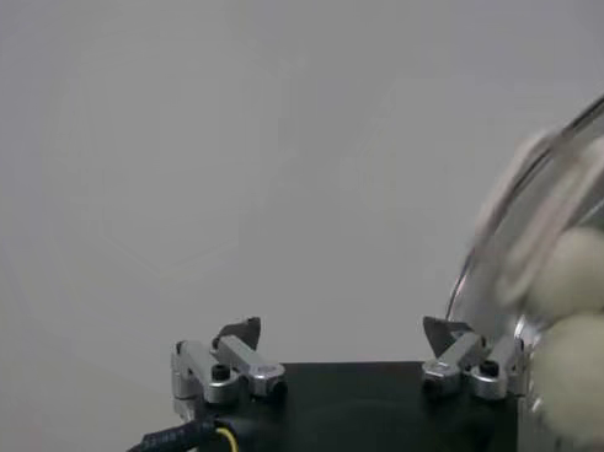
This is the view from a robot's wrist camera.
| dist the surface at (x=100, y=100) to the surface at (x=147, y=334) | 35 cm |
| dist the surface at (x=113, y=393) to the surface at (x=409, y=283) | 46 cm |
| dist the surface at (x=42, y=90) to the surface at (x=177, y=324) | 40 cm |
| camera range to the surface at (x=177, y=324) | 60 cm |
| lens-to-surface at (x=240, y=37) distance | 61 cm |
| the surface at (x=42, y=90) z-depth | 62 cm |
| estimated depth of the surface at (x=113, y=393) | 59 cm |
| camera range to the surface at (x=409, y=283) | 59 cm |
